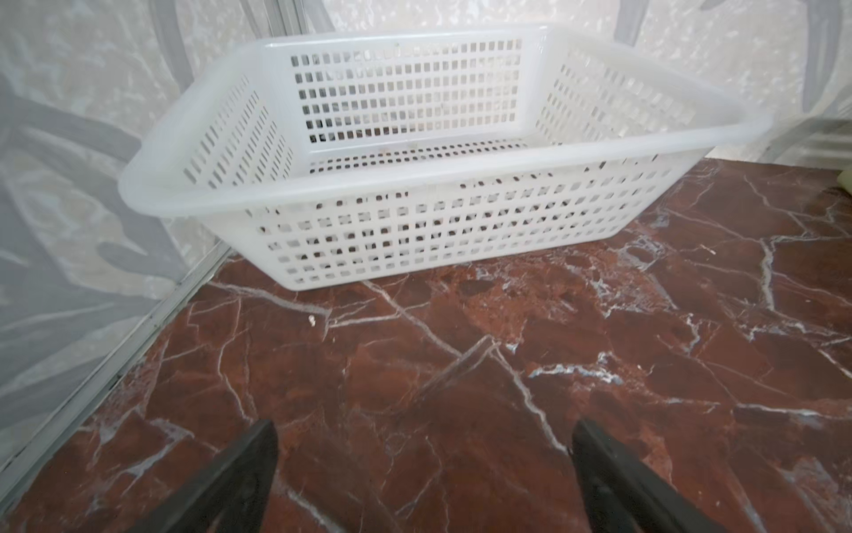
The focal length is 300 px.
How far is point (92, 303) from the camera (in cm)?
23.3
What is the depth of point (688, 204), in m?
0.291
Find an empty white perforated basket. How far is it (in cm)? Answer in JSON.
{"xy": [415, 230], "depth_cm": 18.5}
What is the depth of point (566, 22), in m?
0.324
